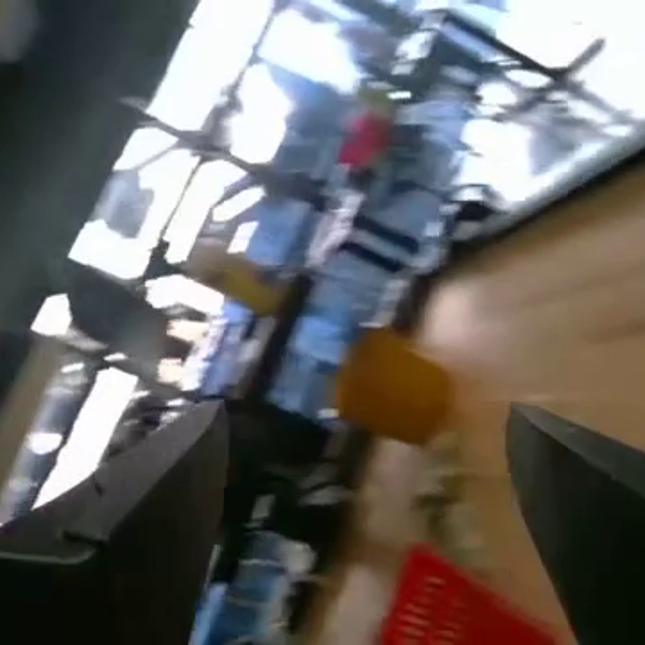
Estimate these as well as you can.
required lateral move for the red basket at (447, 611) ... right
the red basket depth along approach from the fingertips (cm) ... 19.3
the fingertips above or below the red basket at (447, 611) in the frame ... above
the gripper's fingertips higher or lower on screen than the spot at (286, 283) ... lower
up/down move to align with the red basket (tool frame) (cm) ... down 25.4
